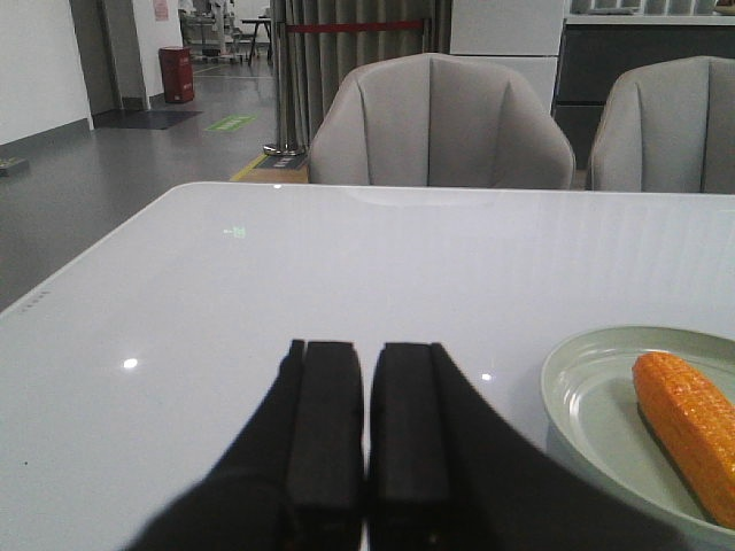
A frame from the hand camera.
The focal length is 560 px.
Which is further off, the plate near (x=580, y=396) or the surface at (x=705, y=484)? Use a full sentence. Of the pair the plate near (x=580, y=396) and the surface at (x=705, y=484), the one farther out is the plate near (x=580, y=396).
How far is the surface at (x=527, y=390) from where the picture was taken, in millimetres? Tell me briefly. The surface at (x=527, y=390) is at a depth of 410mm.
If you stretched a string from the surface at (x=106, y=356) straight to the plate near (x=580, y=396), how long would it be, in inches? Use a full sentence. The segment joining the surface at (x=106, y=356) and the plate near (x=580, y=396) has a length of 14.2in.
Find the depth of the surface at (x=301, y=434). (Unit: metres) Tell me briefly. The depth of the surface at (x=301, y=434) is 0.084m.
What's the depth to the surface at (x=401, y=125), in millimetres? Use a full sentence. The distance between the lens and the surface at (x=401, y=125) is 1117mm.
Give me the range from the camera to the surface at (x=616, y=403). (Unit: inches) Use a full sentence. The z-distance from the camera to the surface at (x=616, y=403) is 15.1in.
